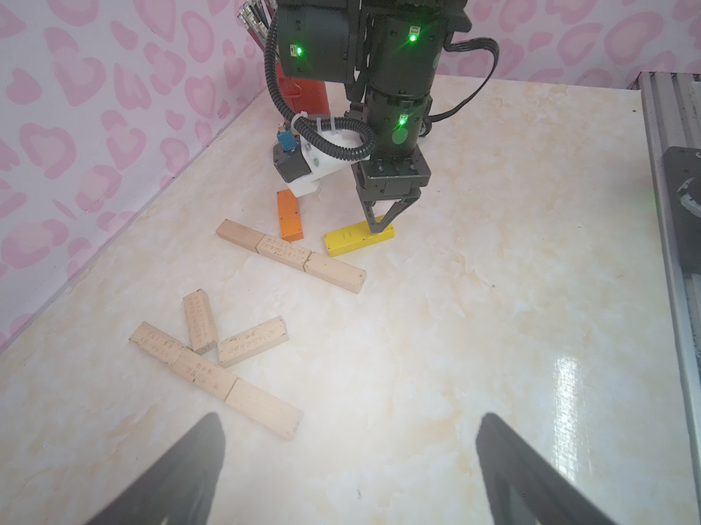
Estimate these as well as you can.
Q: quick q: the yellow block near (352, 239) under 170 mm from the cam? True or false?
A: false
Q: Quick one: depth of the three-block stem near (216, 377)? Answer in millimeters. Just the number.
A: 306
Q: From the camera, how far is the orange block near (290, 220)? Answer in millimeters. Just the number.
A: 414
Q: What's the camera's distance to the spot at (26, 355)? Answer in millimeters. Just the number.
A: 368
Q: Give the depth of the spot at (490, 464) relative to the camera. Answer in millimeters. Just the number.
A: 87
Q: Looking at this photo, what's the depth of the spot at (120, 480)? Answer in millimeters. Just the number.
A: 279
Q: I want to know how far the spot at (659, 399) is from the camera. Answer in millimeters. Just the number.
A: 260
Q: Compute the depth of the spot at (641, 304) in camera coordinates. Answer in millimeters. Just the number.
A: 305
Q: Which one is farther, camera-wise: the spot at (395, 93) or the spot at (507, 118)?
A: spot at (507, 118)
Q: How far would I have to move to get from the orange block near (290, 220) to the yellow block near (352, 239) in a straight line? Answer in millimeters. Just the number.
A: 98
